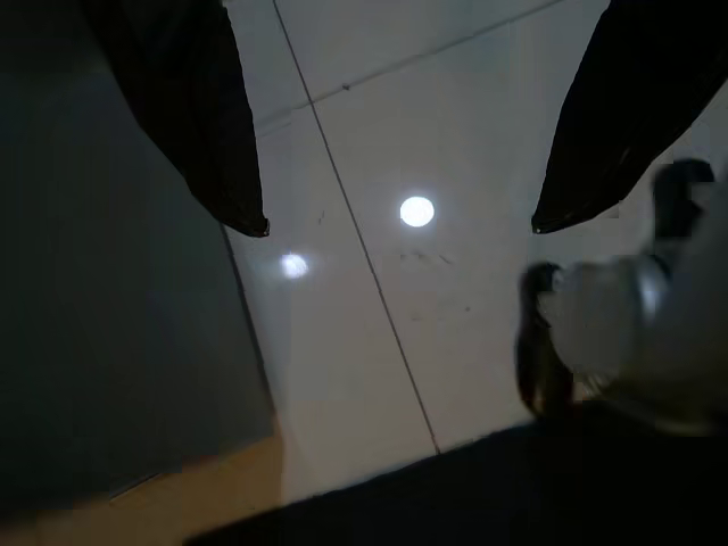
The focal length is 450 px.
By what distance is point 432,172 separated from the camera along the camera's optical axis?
0.616m

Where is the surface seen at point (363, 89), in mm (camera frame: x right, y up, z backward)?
(1, 267, -644)

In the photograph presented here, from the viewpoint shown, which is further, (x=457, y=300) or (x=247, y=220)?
(x=457, y=300)

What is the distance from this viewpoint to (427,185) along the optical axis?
61.8cm

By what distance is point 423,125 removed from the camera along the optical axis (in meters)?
0.620

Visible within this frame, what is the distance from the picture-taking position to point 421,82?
627 millimetres

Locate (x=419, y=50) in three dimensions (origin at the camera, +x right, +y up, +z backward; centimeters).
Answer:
(7.9, 31.6, -63.0)

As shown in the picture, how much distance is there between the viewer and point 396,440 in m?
0.606

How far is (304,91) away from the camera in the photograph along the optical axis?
65.3 cm

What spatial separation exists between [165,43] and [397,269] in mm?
563

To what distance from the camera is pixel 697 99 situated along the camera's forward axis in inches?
2.66

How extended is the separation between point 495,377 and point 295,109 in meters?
0.471

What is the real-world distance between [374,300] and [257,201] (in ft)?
1.723

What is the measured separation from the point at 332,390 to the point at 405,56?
0.480m

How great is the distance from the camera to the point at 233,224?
9.9 cm

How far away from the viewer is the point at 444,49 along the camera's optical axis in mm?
625

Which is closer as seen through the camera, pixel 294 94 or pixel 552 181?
pixel 552 181

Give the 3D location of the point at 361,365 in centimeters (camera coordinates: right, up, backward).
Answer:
(-0.2, -12.4, -62.2)

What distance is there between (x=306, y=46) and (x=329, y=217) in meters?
0.265

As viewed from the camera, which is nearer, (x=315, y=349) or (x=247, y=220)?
(x=247, y=220)

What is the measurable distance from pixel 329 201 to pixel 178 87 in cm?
57.5
